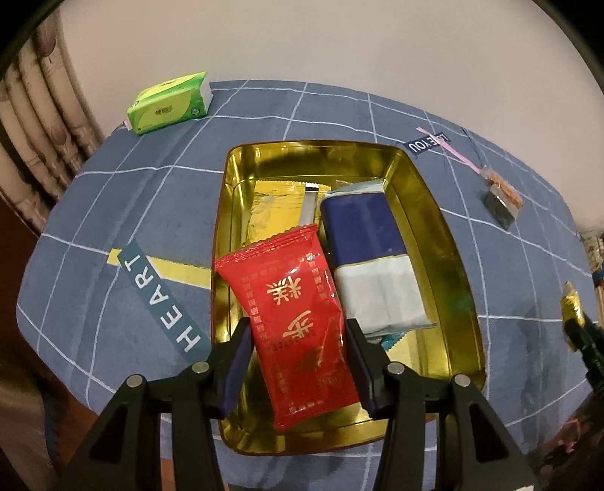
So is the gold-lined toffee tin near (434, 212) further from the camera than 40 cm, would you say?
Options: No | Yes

No

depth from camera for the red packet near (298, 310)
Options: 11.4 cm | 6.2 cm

11.4 cm

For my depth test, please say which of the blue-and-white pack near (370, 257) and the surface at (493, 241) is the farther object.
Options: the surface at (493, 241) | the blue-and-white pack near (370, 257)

the surface at (493, 241)

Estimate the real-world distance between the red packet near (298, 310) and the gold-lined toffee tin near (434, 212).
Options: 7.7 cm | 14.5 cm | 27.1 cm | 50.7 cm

14.5 cm

